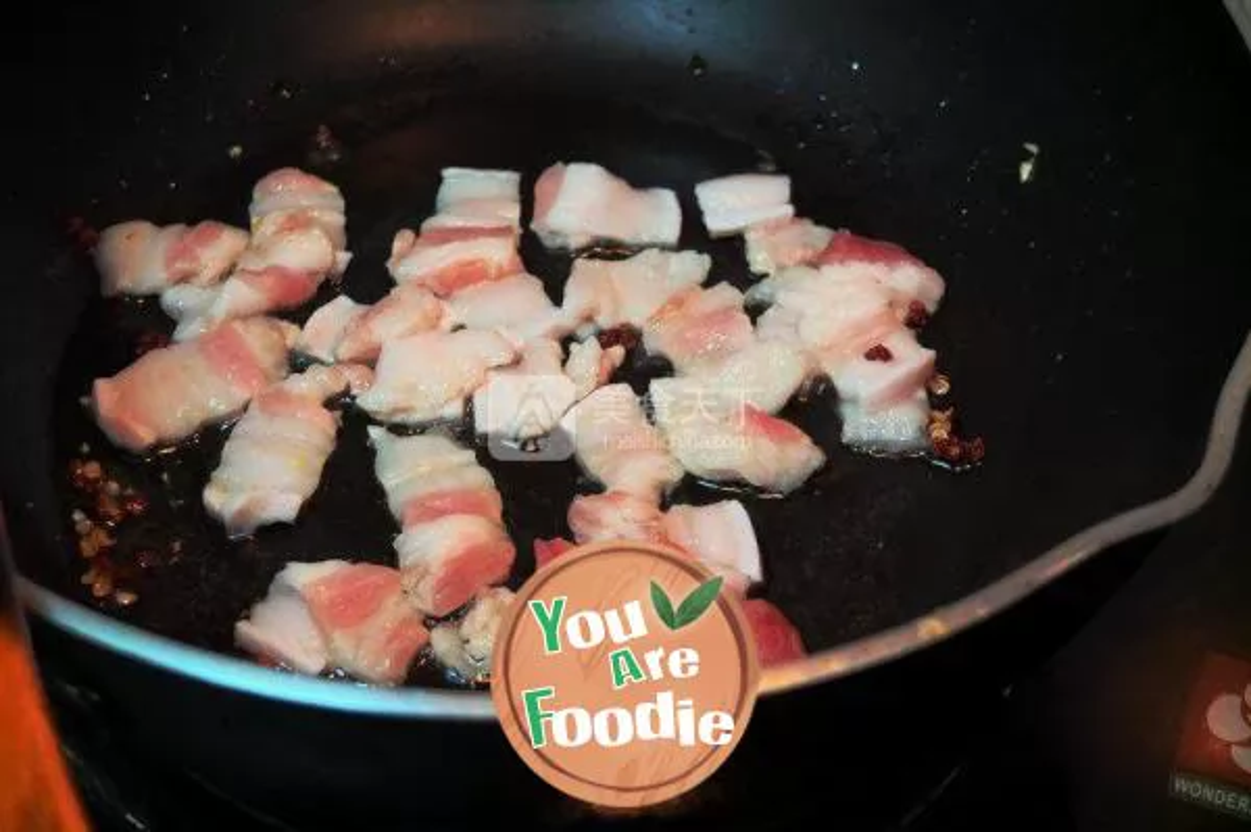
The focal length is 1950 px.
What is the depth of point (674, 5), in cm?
50.3
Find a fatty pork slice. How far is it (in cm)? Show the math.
Location: (190, 382)
Endpoints: (99, 424), (295, 336)
Size in the image = sqrt((295 - 99)^2 + (424 - 336)^2) = 215 px
True size ≈ 4.7 cm
Distance = focal length * true size / size in the image = 1950 * 4.7 / 215 = 42.6 cm
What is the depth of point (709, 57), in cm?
50.1
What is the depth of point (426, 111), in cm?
49.5
